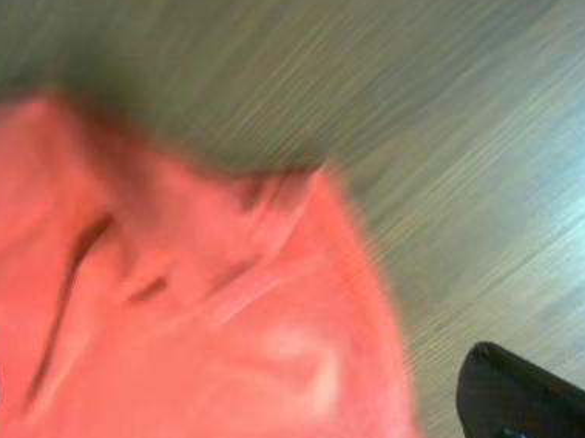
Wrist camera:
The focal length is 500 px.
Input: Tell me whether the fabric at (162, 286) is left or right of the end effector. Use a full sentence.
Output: To bring the tool in line with the fabric, nudge it left.
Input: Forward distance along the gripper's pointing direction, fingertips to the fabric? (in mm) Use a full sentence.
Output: Looking down the gripper's axis, the fingertips are behind the fabric by 160 millimetres.
